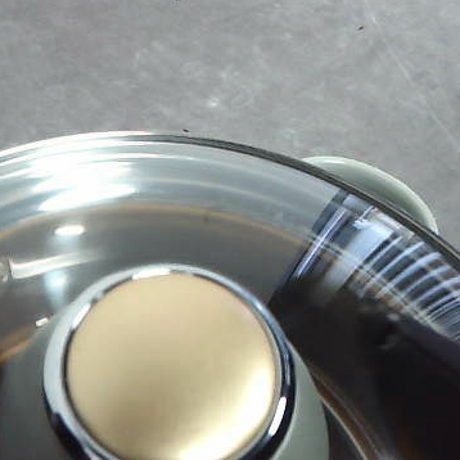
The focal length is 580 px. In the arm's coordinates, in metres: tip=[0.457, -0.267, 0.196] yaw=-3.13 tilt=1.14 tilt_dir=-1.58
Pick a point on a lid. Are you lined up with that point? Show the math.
Lid: pixel (135, 279)
Where the gripper would land if lowered straight down: (168, 319)
Gap right in the picture ≈ -0.008 m
Gap up in the picture ≈ -0.001 m
Picture right, in the arm's axes = (cos(yaw), sin(yaw)) = (cos(-3.13), sin(-3.13)) = (-1.000, -0.012)
Picture up, in the arm's axes = (-sin(yaw), cos(yaw)) = (0.012, -1.000)
Move = gap right * picture right + gap up * picture up = -0.008 * (-1.000, -0.012) + (-0.001) * (0.012, -1.000) = (0.008, 0.001) m
Target = tip + move = (0.457, -0.267) + (0.008, 0.001) = (0.465, -0.266) m
Length of the move = sqrt(0.008^2 + 0.001^2) = 0.008 m
Lined up (within 0.02 m)? 0.008 < 0.02, so yes
